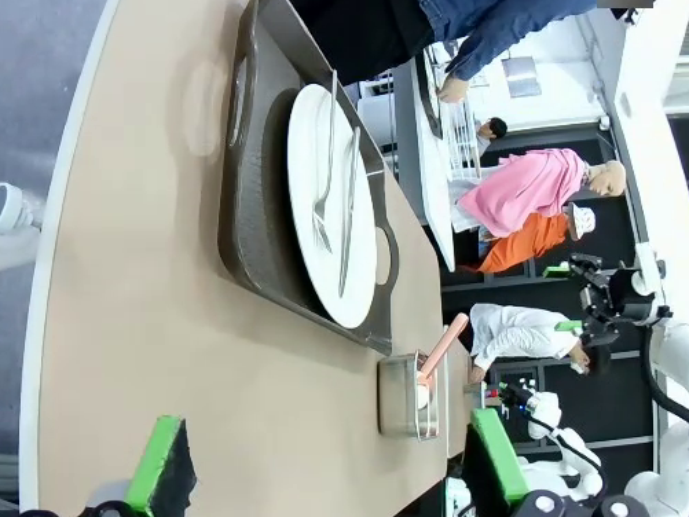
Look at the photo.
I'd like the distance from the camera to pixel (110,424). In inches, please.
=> It's about 8.5 in away.
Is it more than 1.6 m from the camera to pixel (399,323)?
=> Nope.
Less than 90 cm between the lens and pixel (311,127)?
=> Yep.
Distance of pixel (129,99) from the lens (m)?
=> It's about 0.258 m away.
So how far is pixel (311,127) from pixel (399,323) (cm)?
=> About 44.6 cm.
